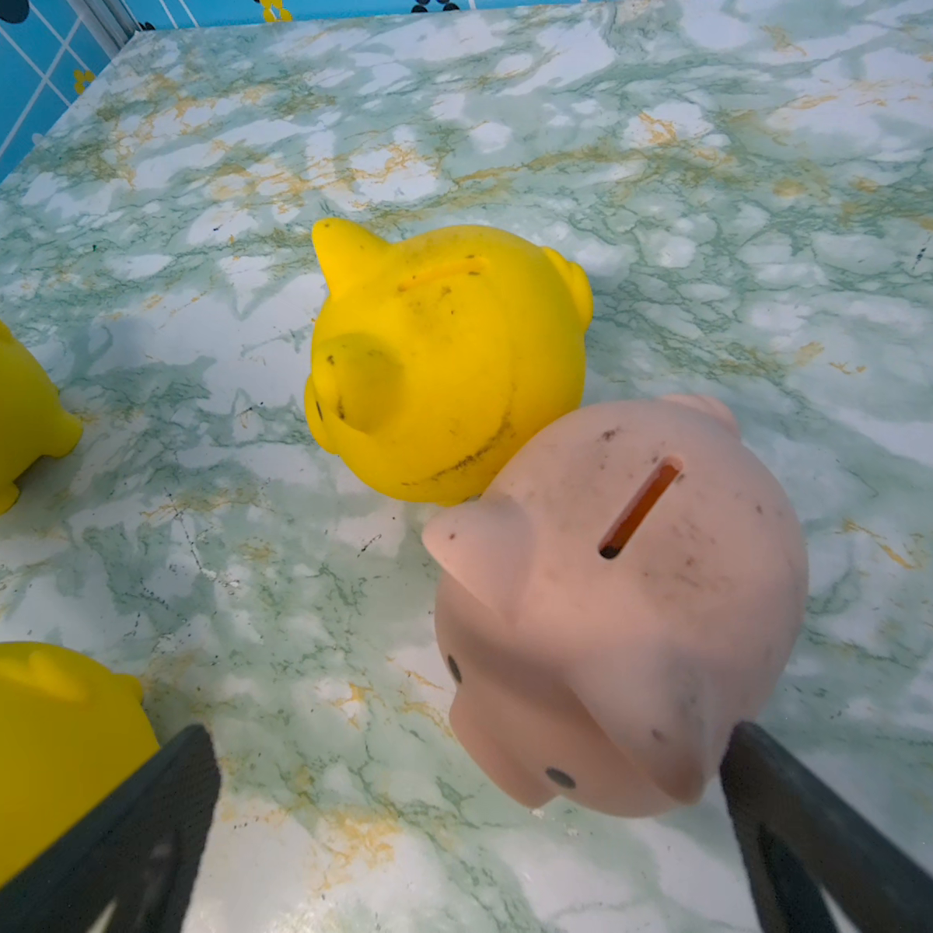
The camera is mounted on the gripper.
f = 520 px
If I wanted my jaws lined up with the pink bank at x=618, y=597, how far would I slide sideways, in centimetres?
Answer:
3.7 cm to the right
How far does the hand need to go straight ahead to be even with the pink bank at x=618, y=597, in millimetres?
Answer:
32 mm
